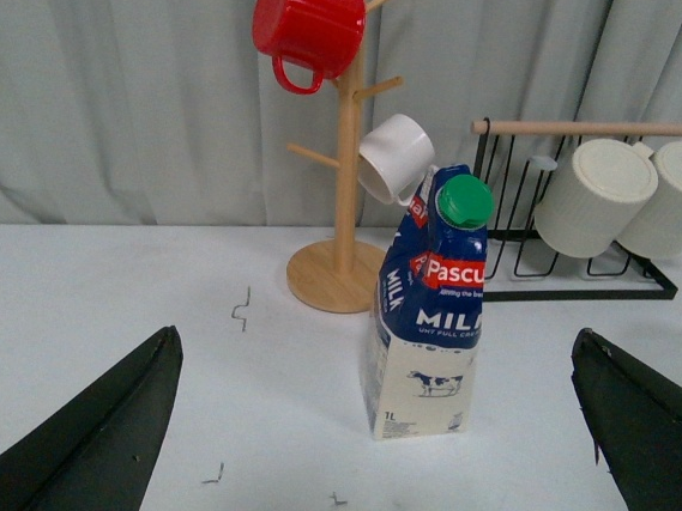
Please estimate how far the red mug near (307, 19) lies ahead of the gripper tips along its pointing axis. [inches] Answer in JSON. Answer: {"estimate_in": 12.1}
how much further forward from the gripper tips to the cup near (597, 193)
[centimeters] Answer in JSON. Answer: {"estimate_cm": 29.9}
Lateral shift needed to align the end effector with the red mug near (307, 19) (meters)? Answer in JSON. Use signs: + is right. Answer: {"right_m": -0.021}
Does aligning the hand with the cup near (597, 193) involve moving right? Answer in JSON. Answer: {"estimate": true}
